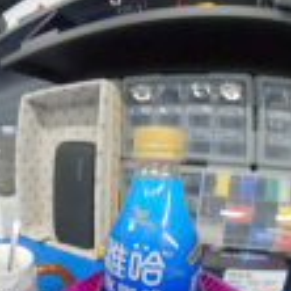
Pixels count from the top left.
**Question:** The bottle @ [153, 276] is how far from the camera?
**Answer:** Maybe 9 cm.

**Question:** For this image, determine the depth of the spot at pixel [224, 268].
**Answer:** Roughly 29 cm from the viewpoint.

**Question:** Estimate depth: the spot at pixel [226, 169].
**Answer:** Estimated at 42 cm.

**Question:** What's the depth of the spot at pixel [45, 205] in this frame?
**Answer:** It's about 55 cm away.

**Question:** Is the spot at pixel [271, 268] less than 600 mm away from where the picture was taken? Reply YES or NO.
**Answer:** YES.

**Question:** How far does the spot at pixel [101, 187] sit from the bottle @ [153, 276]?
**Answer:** Estimated: 33 cm.

